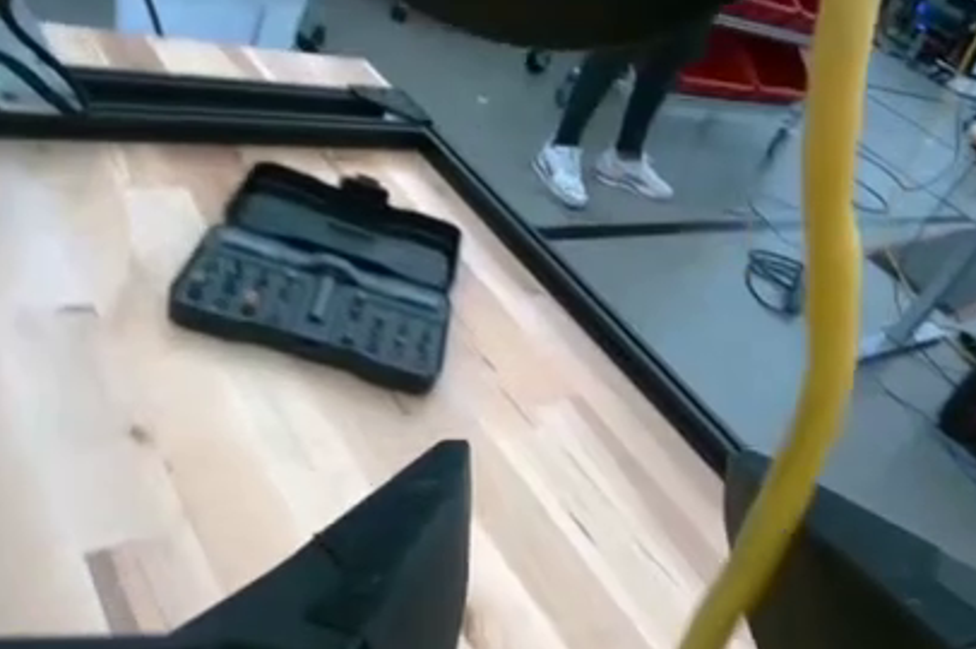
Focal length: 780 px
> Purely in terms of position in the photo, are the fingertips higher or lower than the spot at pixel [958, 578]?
higher
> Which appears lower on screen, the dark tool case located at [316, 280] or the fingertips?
the fingertips
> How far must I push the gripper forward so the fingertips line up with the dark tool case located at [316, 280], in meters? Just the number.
0.368
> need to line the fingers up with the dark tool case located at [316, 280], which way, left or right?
left
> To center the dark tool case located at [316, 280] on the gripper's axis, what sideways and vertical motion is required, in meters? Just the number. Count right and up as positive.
(-0.144, -0.075)
